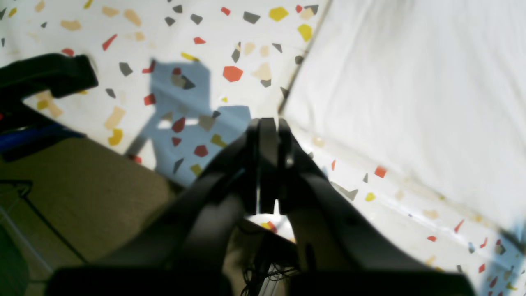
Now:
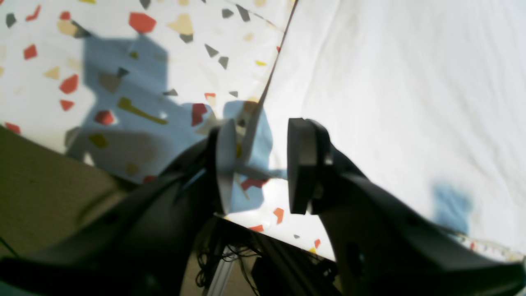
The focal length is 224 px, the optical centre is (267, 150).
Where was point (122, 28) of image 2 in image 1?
[218, 79]
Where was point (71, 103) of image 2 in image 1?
[179, 140]
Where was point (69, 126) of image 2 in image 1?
[177, 158]
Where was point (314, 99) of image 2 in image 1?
[378, 130]
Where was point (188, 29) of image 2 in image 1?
[267, 76]
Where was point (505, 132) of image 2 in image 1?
out of view
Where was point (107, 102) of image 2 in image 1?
[203, 139]
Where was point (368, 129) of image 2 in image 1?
[435, 158]
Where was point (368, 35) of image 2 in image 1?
[433, 66]
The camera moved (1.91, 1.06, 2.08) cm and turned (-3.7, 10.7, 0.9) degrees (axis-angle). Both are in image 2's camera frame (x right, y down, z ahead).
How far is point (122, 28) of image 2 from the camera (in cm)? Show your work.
Same point in image 1: (218, 79)
Lens distortion: small
Without the rotation = (218, 79) rotated by (3.7, -10.7, -0.9) degrees = (169, 59)
Shift in x = 169 - 122 = 47 px
Pixels from centre = 169 - 267 = -98 px
Depth = (focal length × move right - pixels from centre × move ahead) / shift = (224 × 1.91 - (-98) × 2.08) / 47 = (427.84 - (-203.84)) / 47 = 631.68 / 47 = 13.4 cm
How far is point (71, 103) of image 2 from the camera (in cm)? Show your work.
Same point in image 1: (179, 140)
Lens distortion: small
Without the rotation = (179, 140) rotated by (3.7, -10.7, -0.9) degrees = (125, 126)
Shift in x = 125 - 71 = 54 px
Pixels from centre = 125 - 267 = -142 px
Depth = (focal length × move right - pixels from centre × move ahead) / shift = (224 × 1.91 - (-142) × 2.08) / 54 = (427.84 - (-295.36)) / 54 = 723.2 / 54 = 13.4 cm
